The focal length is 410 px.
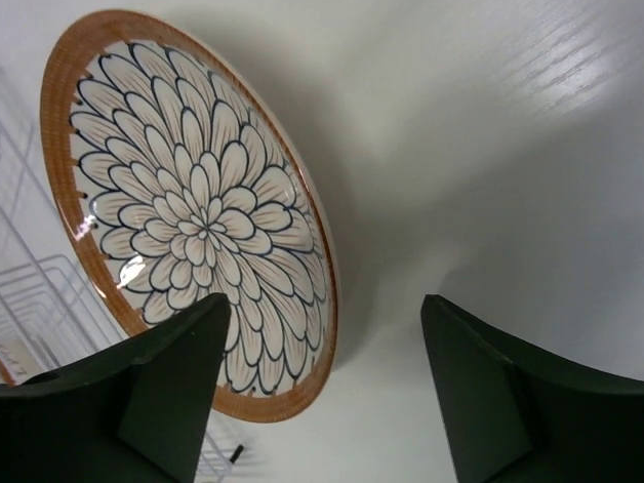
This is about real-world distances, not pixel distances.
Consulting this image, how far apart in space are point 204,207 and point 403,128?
12.4 cm

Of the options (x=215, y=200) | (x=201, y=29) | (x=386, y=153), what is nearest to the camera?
(x=386, y=153)

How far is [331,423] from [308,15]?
0.206 m

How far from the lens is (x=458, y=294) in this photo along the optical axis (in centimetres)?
15.3

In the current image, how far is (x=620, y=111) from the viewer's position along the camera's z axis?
0.104m

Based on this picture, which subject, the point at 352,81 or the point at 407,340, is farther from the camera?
the point at 407,340

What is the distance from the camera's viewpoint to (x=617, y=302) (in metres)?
0.122

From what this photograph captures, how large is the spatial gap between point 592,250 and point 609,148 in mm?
31

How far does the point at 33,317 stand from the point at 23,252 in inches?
4.81

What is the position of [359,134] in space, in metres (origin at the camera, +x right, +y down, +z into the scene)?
(0.014, -0.040, 0.151)

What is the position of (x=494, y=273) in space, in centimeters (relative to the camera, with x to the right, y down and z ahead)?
(6.1, 1.1, 14.2)

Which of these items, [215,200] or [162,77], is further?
[215,200]

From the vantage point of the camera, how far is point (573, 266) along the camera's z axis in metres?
0.125

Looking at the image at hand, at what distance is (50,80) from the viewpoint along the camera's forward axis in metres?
0.208

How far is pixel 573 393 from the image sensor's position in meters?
0.058

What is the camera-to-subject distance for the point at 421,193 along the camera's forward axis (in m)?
0.146

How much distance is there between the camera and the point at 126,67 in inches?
7.50

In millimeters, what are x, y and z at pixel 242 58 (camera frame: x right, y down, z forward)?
(-33, -76, 168)

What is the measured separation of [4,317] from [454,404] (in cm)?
68.0

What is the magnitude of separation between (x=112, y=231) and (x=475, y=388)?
0.783ft

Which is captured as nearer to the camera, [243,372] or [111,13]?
[111,13]

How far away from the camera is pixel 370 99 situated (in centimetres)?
14.3

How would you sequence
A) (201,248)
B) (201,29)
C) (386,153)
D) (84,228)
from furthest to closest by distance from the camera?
(84,228) > (201,248) > (201,29) > (386,153)
